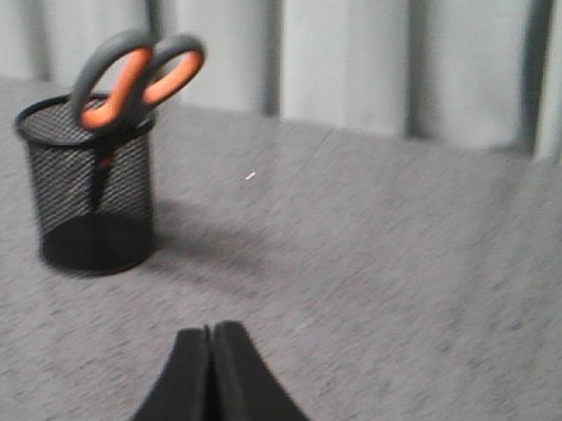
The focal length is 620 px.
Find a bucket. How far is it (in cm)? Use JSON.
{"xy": [97, 204], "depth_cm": 38.7}
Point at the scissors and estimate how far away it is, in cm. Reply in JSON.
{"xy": [135, 78], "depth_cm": 33.1}
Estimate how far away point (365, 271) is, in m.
0.413
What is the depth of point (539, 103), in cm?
56.7
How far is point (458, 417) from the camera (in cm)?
30.4
